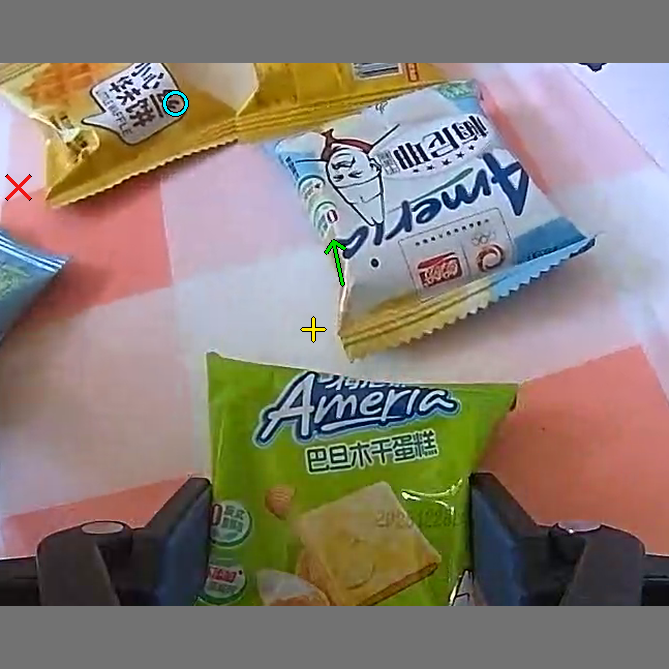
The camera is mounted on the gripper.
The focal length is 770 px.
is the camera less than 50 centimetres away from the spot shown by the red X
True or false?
true

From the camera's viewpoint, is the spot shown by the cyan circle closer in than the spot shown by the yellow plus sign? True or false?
false

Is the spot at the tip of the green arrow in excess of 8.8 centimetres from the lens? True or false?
true

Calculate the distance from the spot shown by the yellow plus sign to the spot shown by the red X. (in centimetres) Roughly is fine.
12

